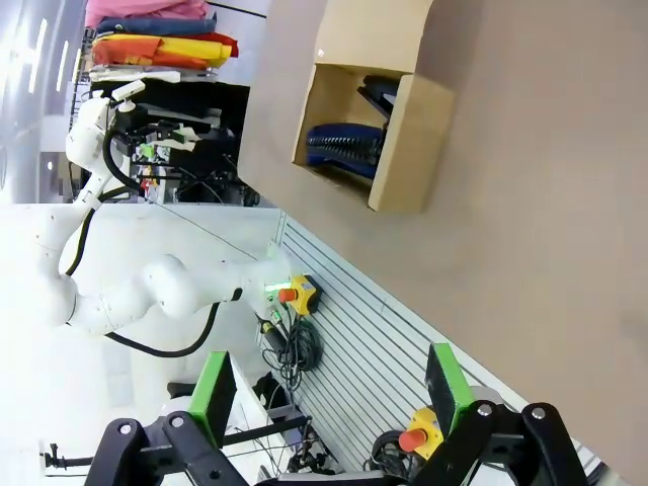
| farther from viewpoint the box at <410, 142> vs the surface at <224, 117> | the surface at <224, 117> |
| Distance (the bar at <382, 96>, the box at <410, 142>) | 13.2 cm |
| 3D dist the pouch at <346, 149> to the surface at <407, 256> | 17.8 cm |
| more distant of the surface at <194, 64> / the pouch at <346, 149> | the surface at <194, 64> |
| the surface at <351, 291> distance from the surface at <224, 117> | 159.5 cm |
